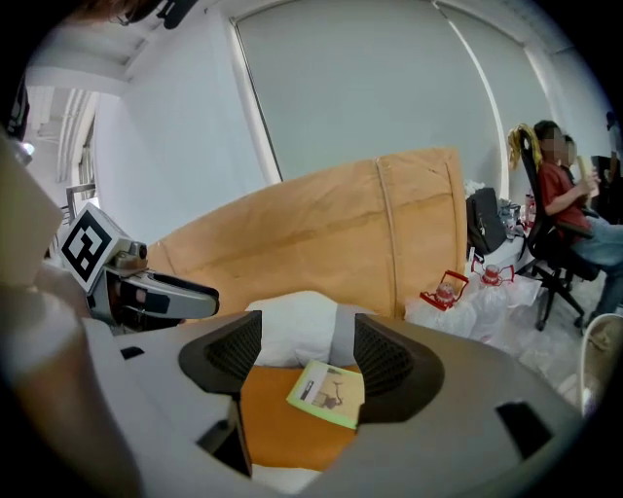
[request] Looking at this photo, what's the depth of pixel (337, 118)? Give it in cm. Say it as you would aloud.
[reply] fifty-seven centimetres
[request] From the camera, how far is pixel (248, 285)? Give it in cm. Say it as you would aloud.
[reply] sixty-eight centimetres
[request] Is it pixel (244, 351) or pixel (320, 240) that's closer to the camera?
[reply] pixel (244, 351)
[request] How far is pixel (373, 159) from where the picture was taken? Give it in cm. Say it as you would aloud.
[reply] forty-six centimetres
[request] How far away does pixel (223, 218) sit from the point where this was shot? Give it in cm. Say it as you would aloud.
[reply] fifty-eight centimetres
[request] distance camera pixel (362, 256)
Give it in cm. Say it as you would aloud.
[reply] fifty-eight centimetres
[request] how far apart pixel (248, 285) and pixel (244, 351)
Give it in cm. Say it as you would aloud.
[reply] sixty-eight centimetres
